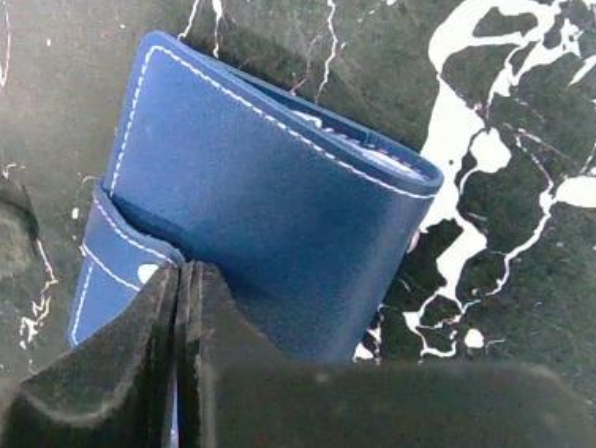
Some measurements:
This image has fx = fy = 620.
How far is the surface at [256, 292] from the surface at [595, 277] in millimeters? 68 mm
The surface at [149, 79] and the surface at [15, 212]: which of them is farther from the lens? the surface at [149, 79]
The surface at [388, 76] is how far from the camera in millimeters? 132 mm
Looking at this photo, what's the depth of the surface at [595, 277] in millimeters? 130 mm
